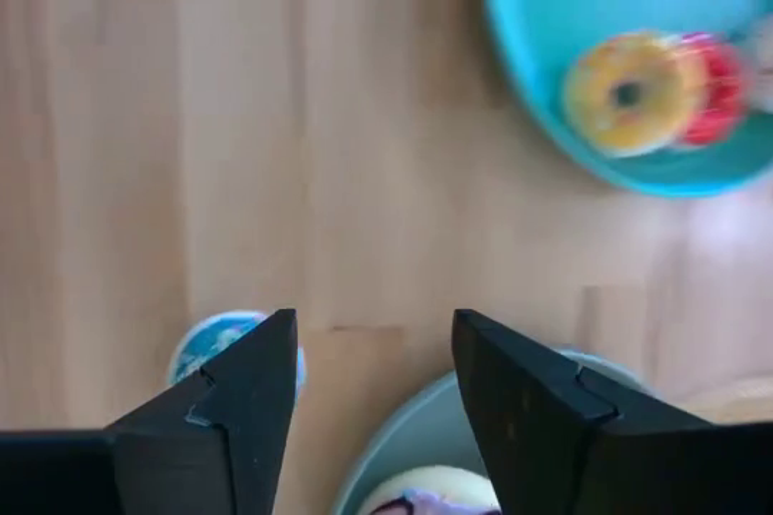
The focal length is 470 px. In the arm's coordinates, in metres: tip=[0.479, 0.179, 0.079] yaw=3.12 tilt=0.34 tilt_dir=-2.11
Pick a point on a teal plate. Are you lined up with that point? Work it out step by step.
Teal plate: pixel (546, 30)
Spot straight below the gripper: (332, 288)
Offset right in the picture ≈ 0.091 m
Offset up in the picture ≈ 0.109 m
Picture right, in the arm's axes = (cos(yaw), sin(yaw)) = (cos(3.12), sin(3.12)) = (-1.000, 0.022)
Picture up, in the arm's axes = (-sin(yaw), cos(yaw)) = (-0.022, -1.000)
Move = offset right · picture right + offset up · picture up = 0.091 · (-1.000, 0.022) + 0.109 · (-0.022, -1.000) = (-0.093, -0.107) m
New position = tip + move = (0.479, 0.179) + (-0.093, -0.107) = (0.386, 0.072) m
Distance to move = √((-0.093)² + (-0.107)²) = 0.142 m
Lined up (within 0.02 m)? 0.142 ≥ 0.02, so no
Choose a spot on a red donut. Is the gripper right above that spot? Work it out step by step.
Red donut: pixel (720, 115)
Spot straight below the gripper: (332, 288)
Offset right in the picture ≈ 0.170 m
Offset up in the picture ≈ 0.076 m
Picture right, in the arm's axes = (cos(yaw), sin(yaw)) = (cos(3.12), sin(3.12)) = (-1.000, 0.022)
Picture up, in the arm's axes = (-sin(yaw), cos(yaw)) = (-0.022, -1.000)
Move = offset right · picture right + offset up · picture up = 0.170 · (-1.000, 0.022) + 0.076 · (-0.022, -1.000) = (-0.172, -0.072) m
New position = tip + move = (0.479, 0.179) + (-0.172, -0.072) = (0.307, 0.107) m
Distance to move = √((-0.172)² + (-0.072)²) = 0.186 m
Lined up (within 0.02 m)? 0.186 ≥ 0.02, so no
